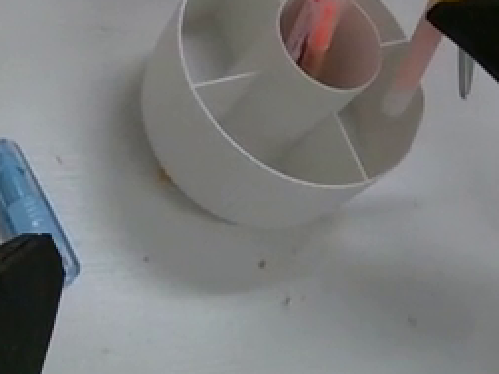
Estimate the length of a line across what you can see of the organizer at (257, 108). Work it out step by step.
Physical size: about 14.1 cm
Edge pixels: (167, 25), (393, 166)
Size in the image = sqrt((393 - 167)^2 + (166 - 25)^2) = 266 px
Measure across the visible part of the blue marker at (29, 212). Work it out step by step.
Physical size: about 2.6 cm
Edge pixels: (0, 227), (48, 203)
Size in the image = sqrt((48 - 0)^2 + (227 - 203)^2) = 54 px
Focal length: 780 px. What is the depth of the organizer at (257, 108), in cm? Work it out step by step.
Depth = focal length * physical size / size in the image = 780 * 14.1 / 266 = 41.3 cm
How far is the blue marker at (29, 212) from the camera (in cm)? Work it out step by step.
Depth = focal length * physical size / size in the image = 780 * 2.6 / 54 = 37.6 cm
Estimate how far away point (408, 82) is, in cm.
41.0
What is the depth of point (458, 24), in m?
0.37
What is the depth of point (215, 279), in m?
0.45
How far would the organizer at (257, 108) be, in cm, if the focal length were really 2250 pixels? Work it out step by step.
Depth = focal length * physical size / size in the image = 2250 * 14.1 / 266 = 119.3 cm
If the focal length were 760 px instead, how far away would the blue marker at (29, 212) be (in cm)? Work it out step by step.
Depth = focal length * physical size / size in the image = 760 * 2.6 / 54 = 36.6 cm
